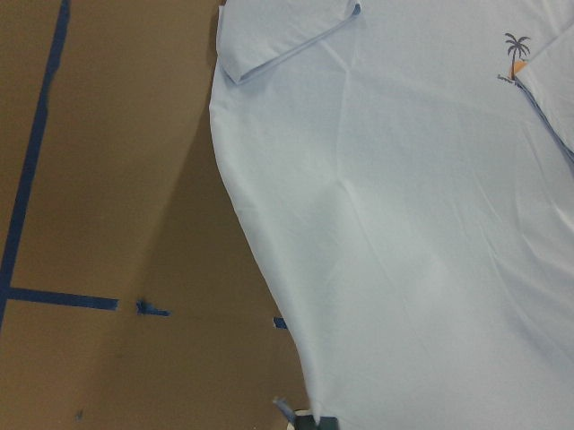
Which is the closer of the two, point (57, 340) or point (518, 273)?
Point (57, 340).
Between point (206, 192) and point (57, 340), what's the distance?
About 18.2 cm.
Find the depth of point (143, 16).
About 39.6 cm.
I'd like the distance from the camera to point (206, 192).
About 39.9 cm.
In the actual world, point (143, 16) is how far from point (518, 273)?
About 47.9 cm.
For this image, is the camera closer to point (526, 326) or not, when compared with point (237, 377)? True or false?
False.
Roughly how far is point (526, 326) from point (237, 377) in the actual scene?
About 31.9 cm.
